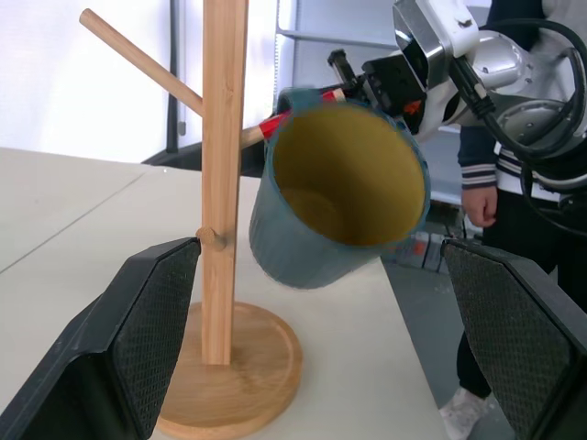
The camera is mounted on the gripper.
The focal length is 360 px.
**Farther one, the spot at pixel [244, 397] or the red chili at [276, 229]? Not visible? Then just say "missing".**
missing

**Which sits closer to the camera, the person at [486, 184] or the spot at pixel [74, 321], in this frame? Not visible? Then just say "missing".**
spot at pixel [74, 321]

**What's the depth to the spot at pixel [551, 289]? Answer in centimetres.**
7.0

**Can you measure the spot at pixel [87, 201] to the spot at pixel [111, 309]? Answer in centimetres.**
55.1

